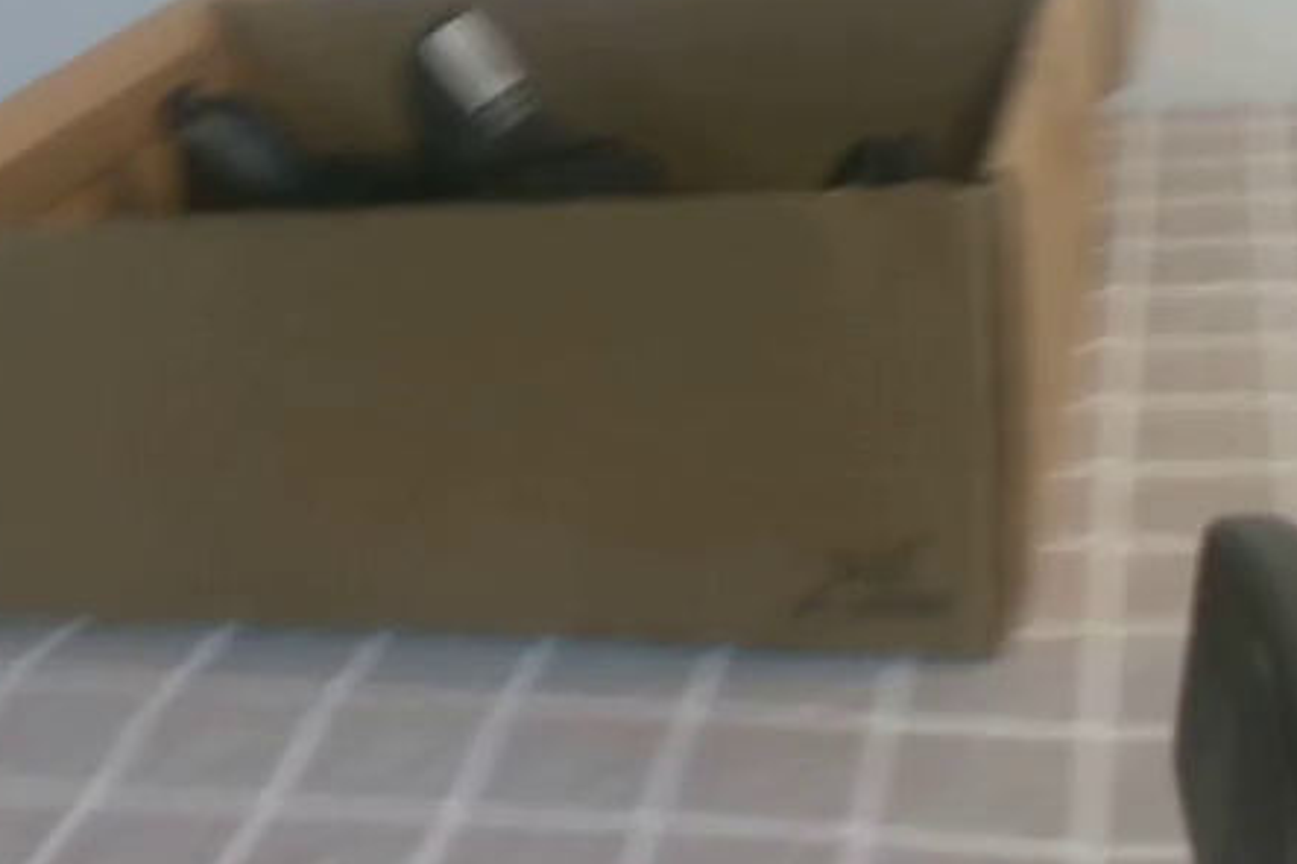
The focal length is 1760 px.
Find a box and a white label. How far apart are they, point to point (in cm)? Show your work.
Box: at (739, 408), depth ≈ 42.0 cm
White label: at (466, 54), depth ≈ 56.2 cm
Difference across the image ≈ 13.1 cm
Depth difference = 56.2 - 42.0 = 14.2 cm
Total distance = √(difference across the image² + depth difference²) = √(13.1² + 14.2²) = 19.3 cm
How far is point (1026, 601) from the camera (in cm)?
44.0
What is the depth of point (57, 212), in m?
0.551
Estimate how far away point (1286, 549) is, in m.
0.108
